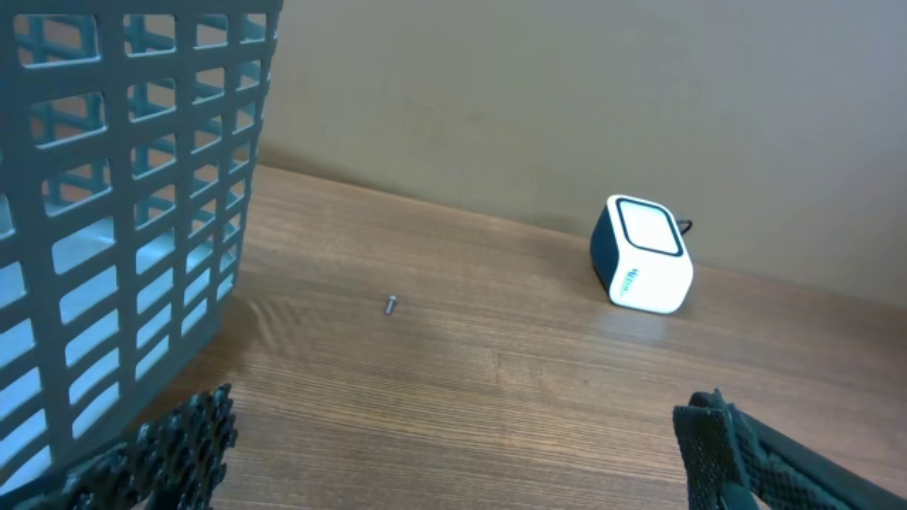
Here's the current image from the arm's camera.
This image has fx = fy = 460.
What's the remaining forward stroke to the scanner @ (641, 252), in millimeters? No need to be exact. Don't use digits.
three hundred seventy-three millimetres
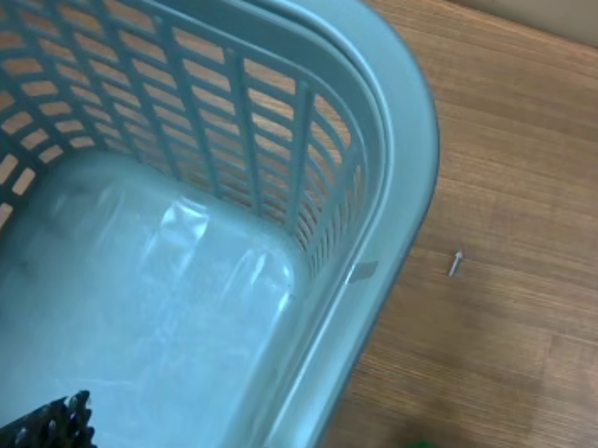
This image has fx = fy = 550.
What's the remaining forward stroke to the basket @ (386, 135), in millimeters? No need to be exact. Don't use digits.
one hundred sixteen millimetres
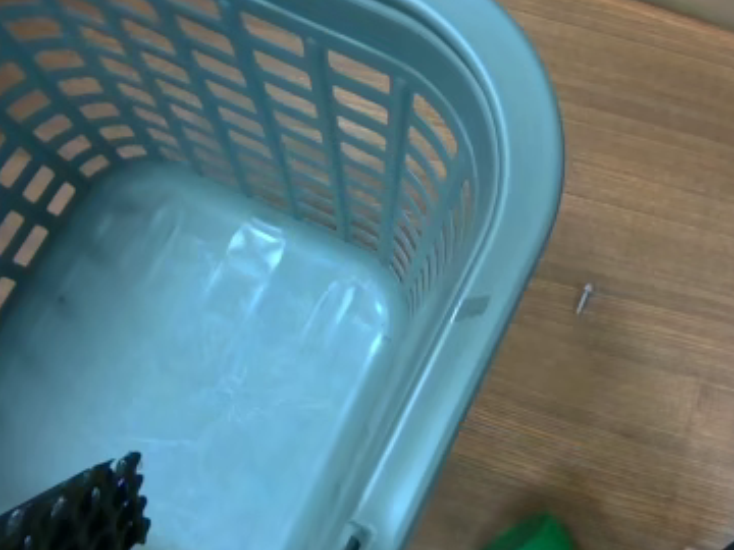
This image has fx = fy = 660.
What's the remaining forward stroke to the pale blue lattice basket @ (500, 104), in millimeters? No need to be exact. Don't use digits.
one hundred twenty-two millimetres
